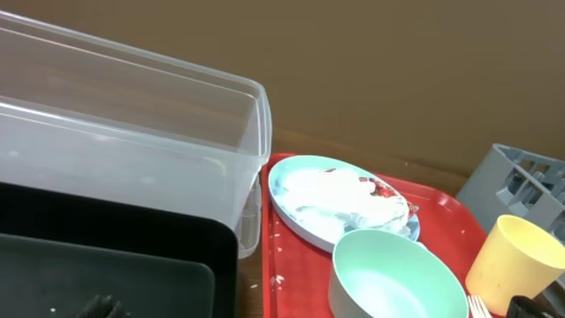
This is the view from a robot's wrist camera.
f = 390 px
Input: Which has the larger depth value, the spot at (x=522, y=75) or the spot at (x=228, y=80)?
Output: The spot at (x=522, y=75)
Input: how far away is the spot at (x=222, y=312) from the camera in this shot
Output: 0.282 meters
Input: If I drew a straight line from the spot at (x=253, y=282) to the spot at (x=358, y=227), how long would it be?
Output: 0.145 meters
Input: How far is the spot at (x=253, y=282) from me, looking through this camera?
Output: 0.330 meters
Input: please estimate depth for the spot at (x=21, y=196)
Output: 0.298 meters
